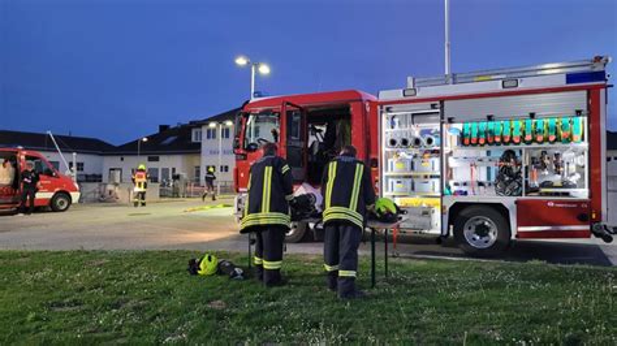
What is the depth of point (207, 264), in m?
6.406
